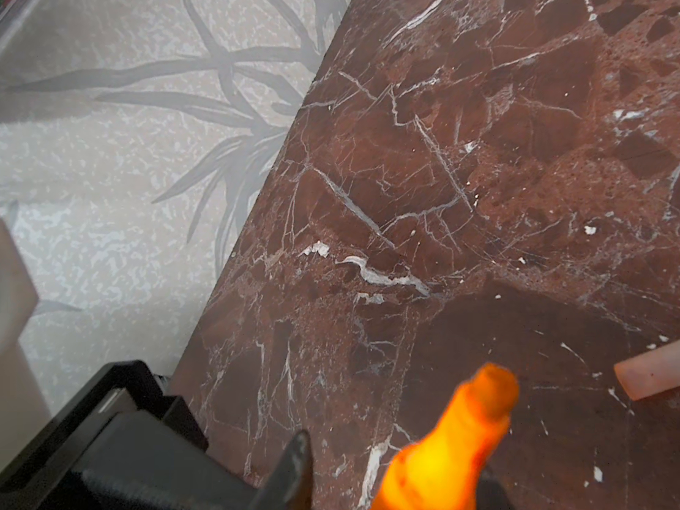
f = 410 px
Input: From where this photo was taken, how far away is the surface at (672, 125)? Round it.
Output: 0.21 m.
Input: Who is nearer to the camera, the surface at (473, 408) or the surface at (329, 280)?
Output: The surface at (473, 408).
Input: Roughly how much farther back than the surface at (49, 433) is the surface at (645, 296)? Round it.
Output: 0.06 m.
